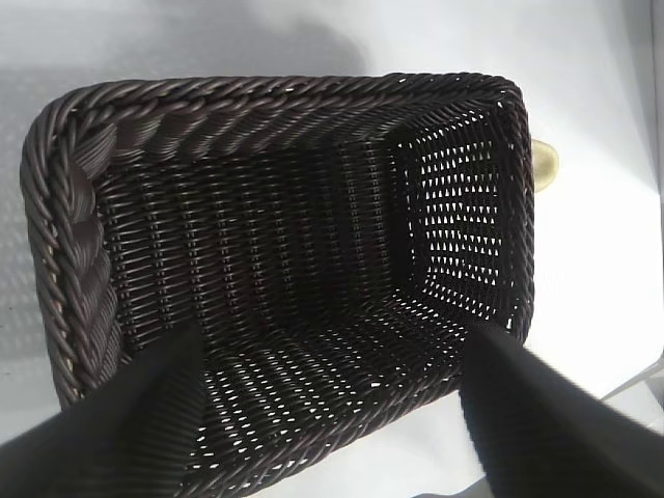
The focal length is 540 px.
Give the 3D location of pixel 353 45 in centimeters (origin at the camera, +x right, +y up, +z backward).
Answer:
(1.1, 13.6, -38.3)

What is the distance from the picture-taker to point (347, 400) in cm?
29.0

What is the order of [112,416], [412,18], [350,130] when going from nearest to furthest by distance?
[112,416] → [350,130] → [412,18]

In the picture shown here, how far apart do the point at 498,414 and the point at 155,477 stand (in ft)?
0.213

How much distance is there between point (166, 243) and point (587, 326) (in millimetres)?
465

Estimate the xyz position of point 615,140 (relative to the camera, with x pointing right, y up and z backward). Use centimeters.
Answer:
(29.7, 10.1, -57.6)

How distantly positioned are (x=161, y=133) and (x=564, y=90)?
1.368 ft

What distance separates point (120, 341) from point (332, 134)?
0.172 meters

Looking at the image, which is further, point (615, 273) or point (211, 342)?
point (615, 273)

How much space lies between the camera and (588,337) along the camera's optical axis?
0.581 meters

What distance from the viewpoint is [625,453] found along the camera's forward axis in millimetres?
75

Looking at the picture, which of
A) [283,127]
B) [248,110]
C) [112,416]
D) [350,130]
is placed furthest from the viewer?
[350,130]

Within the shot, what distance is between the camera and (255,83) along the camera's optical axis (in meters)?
0.230

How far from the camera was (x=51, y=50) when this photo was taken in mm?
281

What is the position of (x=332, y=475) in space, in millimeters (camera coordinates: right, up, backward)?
(-5, -183, -407)

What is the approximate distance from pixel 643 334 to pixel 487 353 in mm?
636

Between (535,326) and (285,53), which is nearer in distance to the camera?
(285,53)

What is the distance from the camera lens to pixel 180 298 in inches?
12.33

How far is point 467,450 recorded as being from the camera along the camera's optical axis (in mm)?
489

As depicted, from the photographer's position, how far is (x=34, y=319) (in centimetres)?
28.6

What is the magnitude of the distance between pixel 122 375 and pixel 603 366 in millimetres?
626

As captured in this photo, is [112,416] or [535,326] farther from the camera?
[535,326]

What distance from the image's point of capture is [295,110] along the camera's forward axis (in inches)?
9.84
